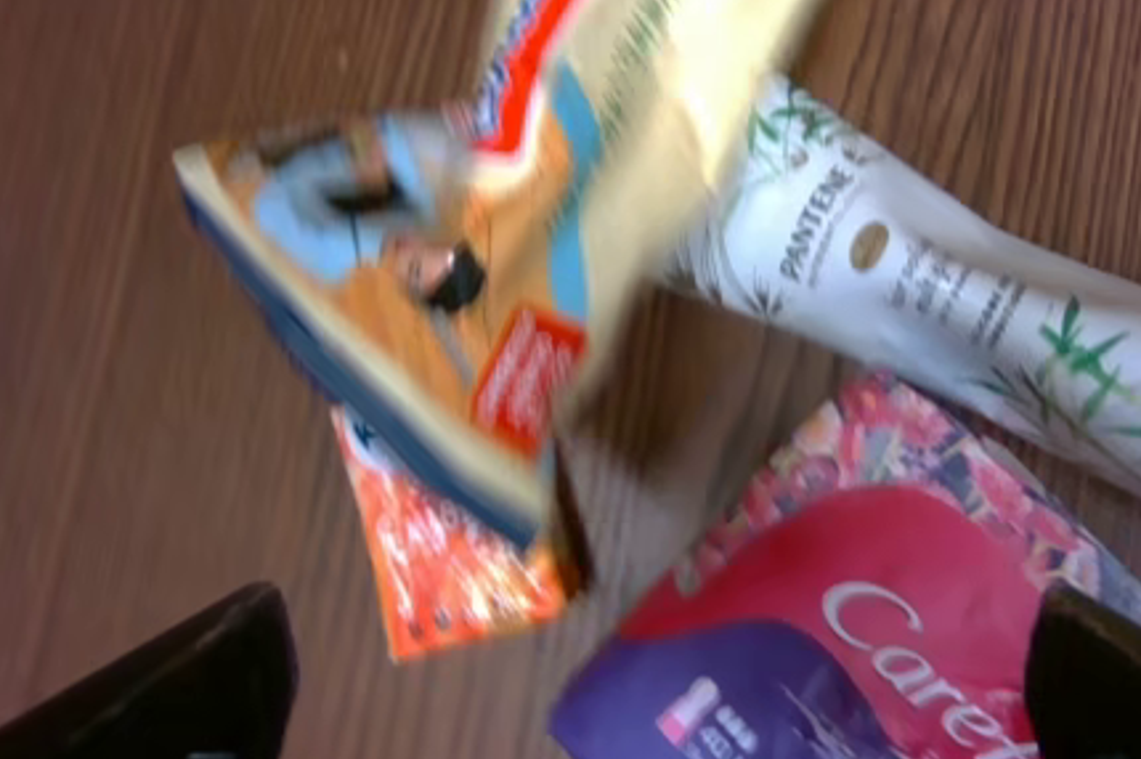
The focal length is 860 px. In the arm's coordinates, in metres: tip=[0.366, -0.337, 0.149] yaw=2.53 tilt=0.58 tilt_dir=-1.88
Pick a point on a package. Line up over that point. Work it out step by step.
Package: at (807, 670)
Where the gripper would land: (744, 528)
Error right in the image ≈ 0.014 m
Error up in the image ≈ -0.028 m
Image right, in the arm's axes = (cos(yaw), sin(yaw)) = (cos(2.53), sin(2.53)) = (-0.819, 0.574)
Image up, in the arm's axes = (-sin(yaw), cos(yaw)) = (-0.574, -0.819)
Move = error right × image right + error up × image up = 0.014 × (-0.819, 0.574) + (-0.028) × (-0.574, -0.819) = (0.005, 0.031) m
Goal = tip + move = (0.366, -0.337) + (0.005, 0.031) = (0.371, -0.306) m
Distance to move = √(0.005² + 0.031²) = 0.031 m
Lined up before moving (within 0.02 m)? 0.031 ≥ 0.02, so no
